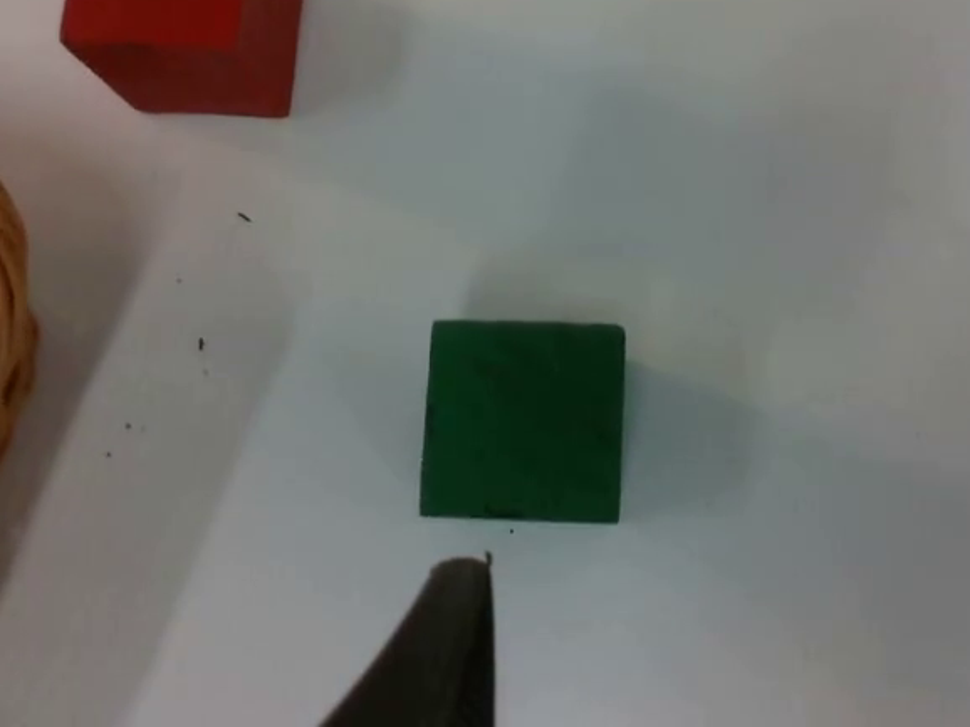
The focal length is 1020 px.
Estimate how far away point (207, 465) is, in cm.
30.2
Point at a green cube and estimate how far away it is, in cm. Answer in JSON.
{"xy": [522, 420], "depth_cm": 24.6}
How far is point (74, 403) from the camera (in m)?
0.307
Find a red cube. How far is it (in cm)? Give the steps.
Pixel: (182, 7)
Opposite edges: (63, 11), (299, 20)
Size in pixels = √((299 − 63)² + (20 − 11)²) = 236 px
Actual size ≈ 6.8 cm
Depth = focal length × actual size ÷ size in pixels = 1020 × 6.8 ÷ 236 = 29.4 cm
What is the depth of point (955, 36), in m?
0.313
